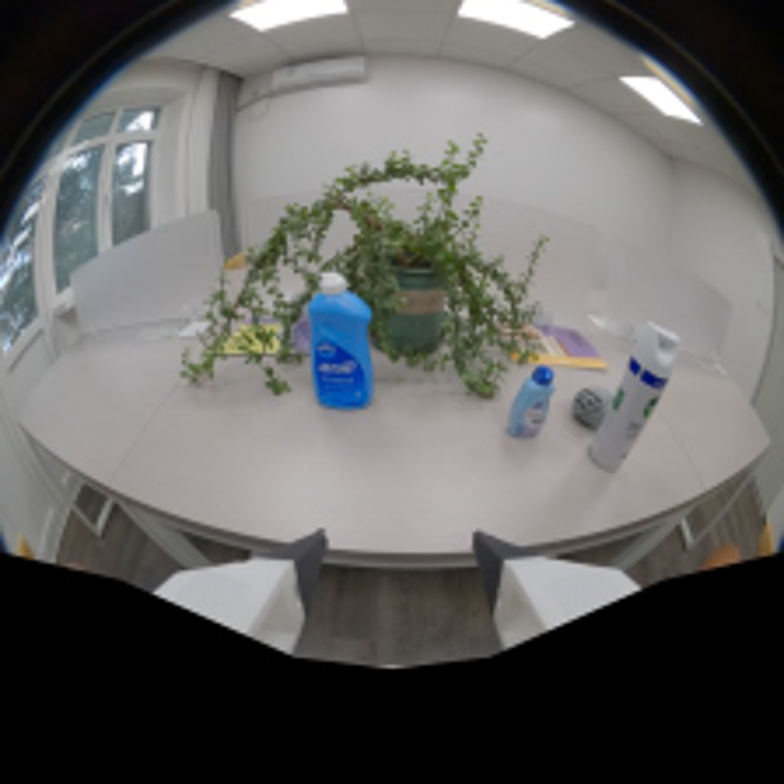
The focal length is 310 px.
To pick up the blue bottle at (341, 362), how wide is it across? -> 68 mm
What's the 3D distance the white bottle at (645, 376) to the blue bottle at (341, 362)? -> 389 mm
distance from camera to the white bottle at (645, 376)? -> 264 mm
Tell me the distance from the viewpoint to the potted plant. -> 511 mm
